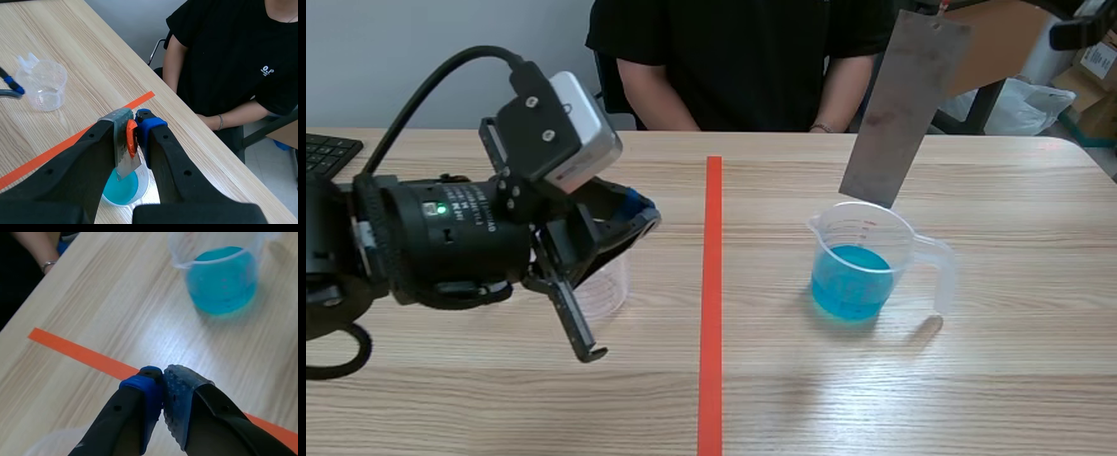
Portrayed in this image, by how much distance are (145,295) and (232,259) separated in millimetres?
146

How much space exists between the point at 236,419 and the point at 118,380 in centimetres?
25.1

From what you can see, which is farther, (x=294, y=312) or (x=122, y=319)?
(x=122, y=319)

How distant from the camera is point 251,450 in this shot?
6.7 cm

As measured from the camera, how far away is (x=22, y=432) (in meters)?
0.325

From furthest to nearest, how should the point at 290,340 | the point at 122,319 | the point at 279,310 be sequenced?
the point at 122,319, the point at 279,310, the point at 290,340

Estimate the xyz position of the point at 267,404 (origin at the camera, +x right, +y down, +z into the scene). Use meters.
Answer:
(0.109, 0.056, 0.255)

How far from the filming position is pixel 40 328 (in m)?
0.416

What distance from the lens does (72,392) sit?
33.3 cm

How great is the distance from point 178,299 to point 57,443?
22.5 cm

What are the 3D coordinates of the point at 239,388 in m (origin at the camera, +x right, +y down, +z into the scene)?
(0.088, 0.043, 0.272)

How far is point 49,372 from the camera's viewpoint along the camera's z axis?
364 mm

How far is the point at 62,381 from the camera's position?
0.347 metres

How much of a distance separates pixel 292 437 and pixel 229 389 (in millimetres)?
68

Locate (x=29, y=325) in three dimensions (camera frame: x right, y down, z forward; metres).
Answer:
(-0.185, -0.029, 0.429)

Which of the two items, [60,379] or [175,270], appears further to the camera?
[175,270]

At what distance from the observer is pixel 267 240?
1.191 feet

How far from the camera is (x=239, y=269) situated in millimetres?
272

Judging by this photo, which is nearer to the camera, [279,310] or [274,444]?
[274,444]

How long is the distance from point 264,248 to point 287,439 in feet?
0.777

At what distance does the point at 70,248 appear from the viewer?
504 mm

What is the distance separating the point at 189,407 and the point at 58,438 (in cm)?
25.2

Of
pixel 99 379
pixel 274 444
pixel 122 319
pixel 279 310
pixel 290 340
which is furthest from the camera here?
pixel 122 319
